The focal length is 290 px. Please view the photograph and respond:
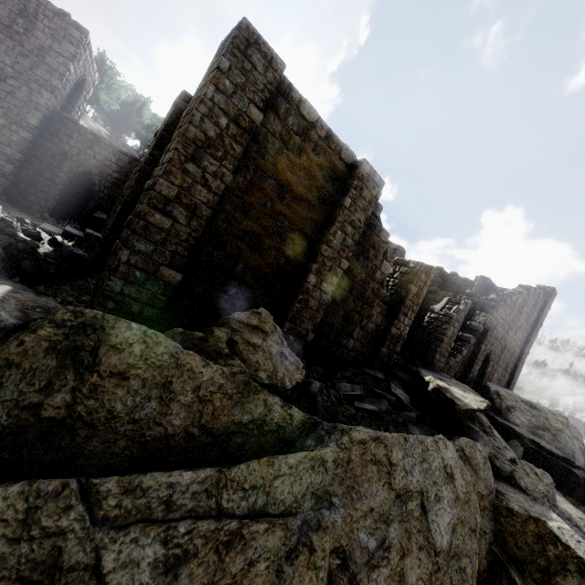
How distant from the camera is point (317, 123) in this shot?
27.3ft

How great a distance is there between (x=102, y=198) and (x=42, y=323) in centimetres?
1827

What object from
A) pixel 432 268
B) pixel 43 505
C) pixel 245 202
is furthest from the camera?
pixel 432 268

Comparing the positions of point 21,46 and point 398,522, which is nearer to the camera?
point 398,522

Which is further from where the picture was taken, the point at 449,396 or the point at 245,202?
the point at 449,396

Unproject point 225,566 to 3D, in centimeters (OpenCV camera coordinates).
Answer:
(-91, 372, 398)

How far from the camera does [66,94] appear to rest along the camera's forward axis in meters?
17.8

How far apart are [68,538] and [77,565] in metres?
0.31

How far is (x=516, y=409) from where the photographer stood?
17281mm

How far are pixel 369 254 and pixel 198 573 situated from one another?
960cm

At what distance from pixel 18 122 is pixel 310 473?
22.3m

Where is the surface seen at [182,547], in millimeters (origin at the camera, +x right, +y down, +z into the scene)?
(-1439, 3325, 3820)

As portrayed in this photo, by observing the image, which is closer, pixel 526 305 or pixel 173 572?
pixel 173 572

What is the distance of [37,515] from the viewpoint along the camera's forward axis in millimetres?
3234

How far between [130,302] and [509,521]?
11.6m

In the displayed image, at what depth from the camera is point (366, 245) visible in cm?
1066

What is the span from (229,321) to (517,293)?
77.4 ft

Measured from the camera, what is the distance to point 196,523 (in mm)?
4055

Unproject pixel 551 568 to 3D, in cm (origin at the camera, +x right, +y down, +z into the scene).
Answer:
(657, 699, 742)

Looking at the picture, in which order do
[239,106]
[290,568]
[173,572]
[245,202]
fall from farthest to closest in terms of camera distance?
[245,202] > [239,106] > [290,568] > [173,572]

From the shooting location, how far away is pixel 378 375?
11008 mm

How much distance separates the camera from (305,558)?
4625 mm

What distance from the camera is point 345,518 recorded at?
5184 millimetres
